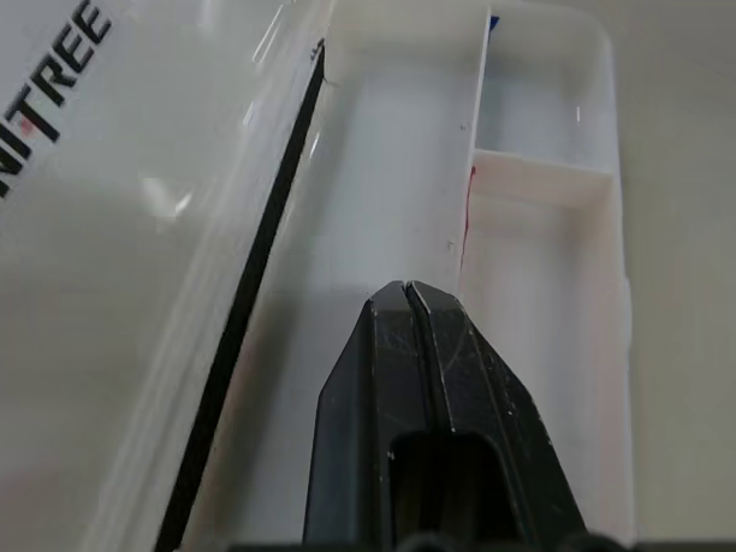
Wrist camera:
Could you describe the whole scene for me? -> A dark, scuffed gripper points up from the bottom of the view over a white tray split into compartments. To the left is a glossy pale surface with dark lettering and a black strip along its edge, and to the right is a plain beige-grey surface. The compartments look mostly empty, with small red and blue marks on or near the dividers.
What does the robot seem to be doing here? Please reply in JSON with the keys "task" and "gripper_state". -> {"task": "holding the gripper over a white divided tray, perhaps before picking up or placing something", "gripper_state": "closed or nearly closed"}
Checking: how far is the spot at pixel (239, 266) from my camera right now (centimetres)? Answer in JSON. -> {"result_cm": 10.7}
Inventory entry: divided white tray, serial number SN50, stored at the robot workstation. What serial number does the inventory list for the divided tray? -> The inventory lists the tray's serial number as SN50.
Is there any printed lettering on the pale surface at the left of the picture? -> Yes, dark capital letters are printed on it near the upper left.
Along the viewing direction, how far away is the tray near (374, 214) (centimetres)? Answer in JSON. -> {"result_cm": 13.0}
